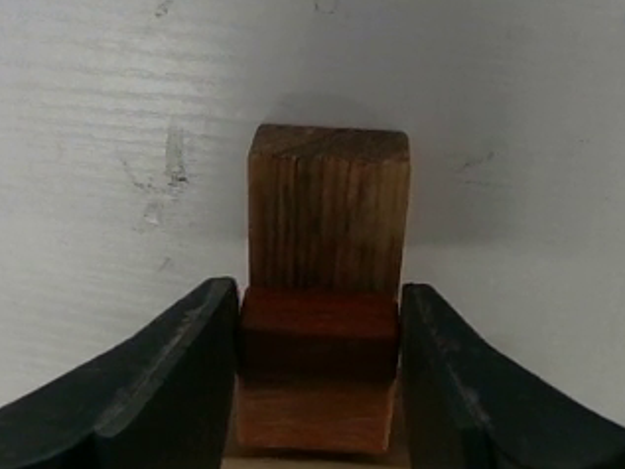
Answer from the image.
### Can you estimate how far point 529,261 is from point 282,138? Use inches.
2.4 inches.

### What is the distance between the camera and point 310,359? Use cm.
14.3 centimetres.

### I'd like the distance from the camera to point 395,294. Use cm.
14.8 centimetres.

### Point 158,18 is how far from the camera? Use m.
0.142 metres.

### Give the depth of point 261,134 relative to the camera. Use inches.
5.8 inches.

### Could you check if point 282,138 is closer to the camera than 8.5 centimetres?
Nope.

